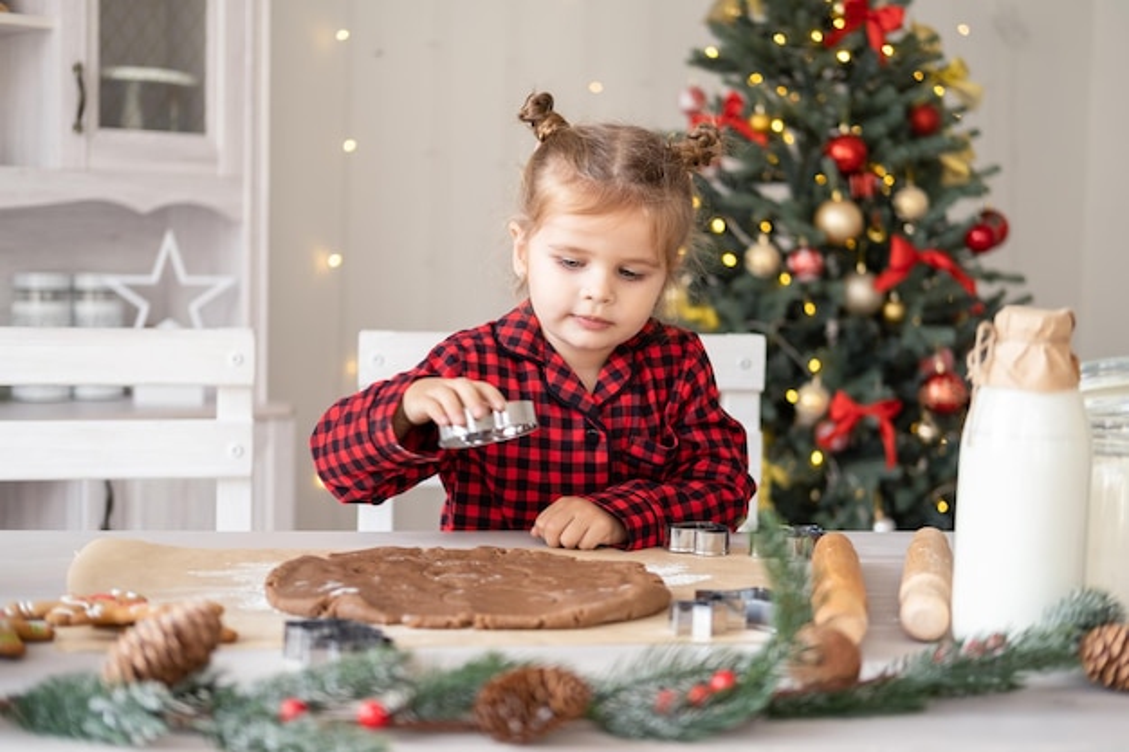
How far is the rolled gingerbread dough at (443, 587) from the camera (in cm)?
99.1
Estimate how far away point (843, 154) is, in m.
2.961
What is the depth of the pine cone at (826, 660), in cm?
77.6
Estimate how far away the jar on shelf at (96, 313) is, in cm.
294.3
